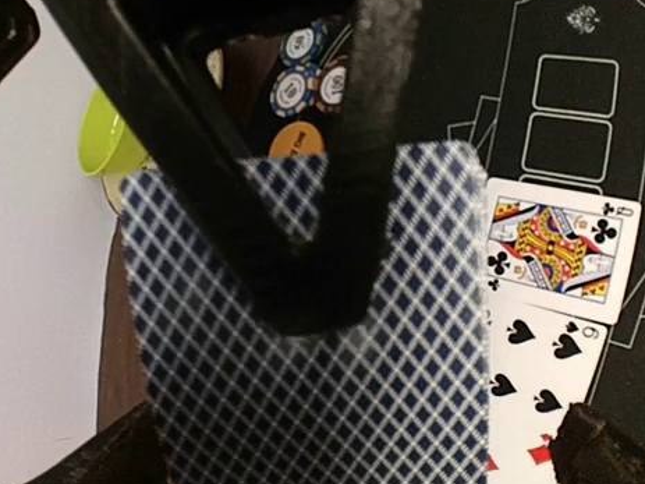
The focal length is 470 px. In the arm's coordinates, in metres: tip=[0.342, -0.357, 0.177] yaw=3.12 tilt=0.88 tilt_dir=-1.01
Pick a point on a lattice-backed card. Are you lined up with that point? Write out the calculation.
Lattice-backed card: pixel (318, 377)
Where the gripper would land if lowered vertically: (362, 437)
Gap right in the image ≈ 0.007 m, after correcting for the viewing angle (in raw pixels, the point is left of the landing spot)
Gap up in the image ≈ 0.016 m
Image right, in the arm's axes = (cos(yaw), sin(yaw)) = (cos(3.12), sin(3.12)) = (-1.000, 0.022)
Image up, in the arm's axes = (-sin(yaw), cos(yaw)) = (-0.022, -1.000)
Move = gap right × image right + gap up × image up = 0.007 × (-1.000, 0.022) + 0.016 × (-0.022, -1.000) = (-0.007, -0.016) m
Goal = tip + move = (0.342, -0.357) + (-0.007, -0.016) = (0.335, -0.373) m
Distance to move = √((-0.007)² + (-0.016)²) = 0.017 m
Lined up (within 0.02 m)? 0.017 < 0.02, so yes
